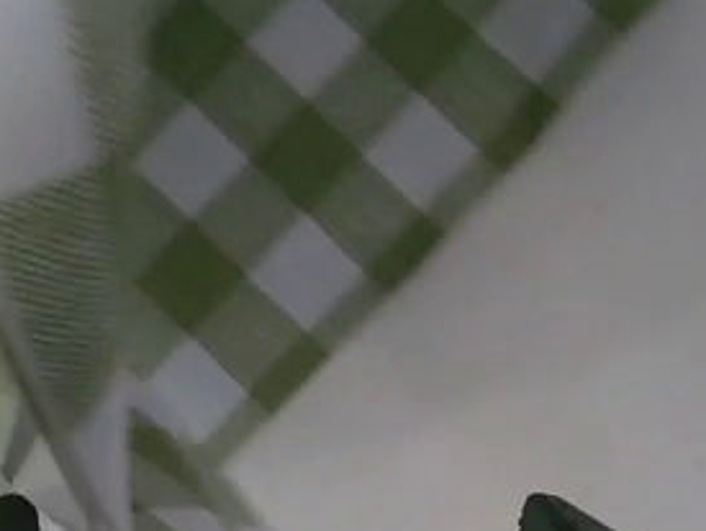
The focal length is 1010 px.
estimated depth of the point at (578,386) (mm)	308
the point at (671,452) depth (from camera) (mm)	309
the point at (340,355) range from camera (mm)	302
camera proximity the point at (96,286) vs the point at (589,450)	point at (96,286)
